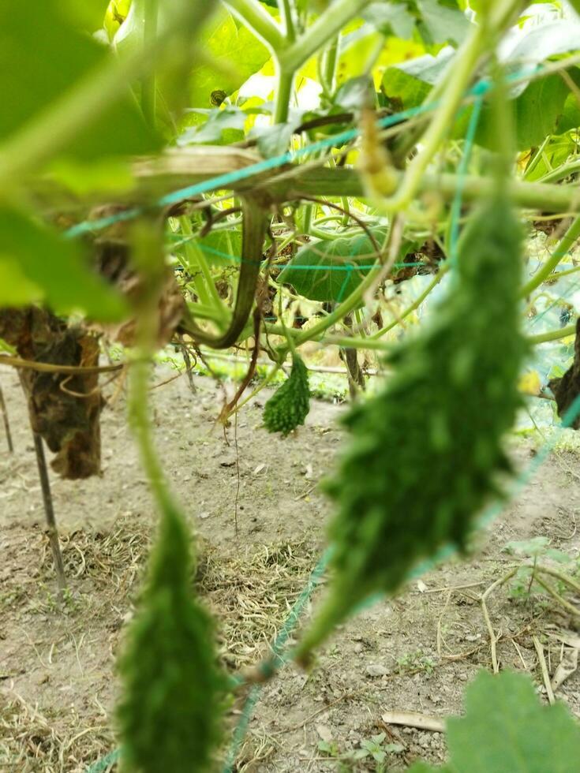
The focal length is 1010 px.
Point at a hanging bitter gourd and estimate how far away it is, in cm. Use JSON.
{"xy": [431, 426], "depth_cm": 33.1}
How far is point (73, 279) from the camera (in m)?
0.317
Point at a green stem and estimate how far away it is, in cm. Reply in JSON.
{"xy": [243, 281], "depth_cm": 58.4}
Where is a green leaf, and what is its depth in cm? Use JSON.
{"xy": [334, 265], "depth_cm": 84.9}
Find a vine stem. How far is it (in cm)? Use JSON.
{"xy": [144, 362], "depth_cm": 32.5}
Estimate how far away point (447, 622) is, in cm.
102.9
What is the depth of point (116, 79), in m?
0.328
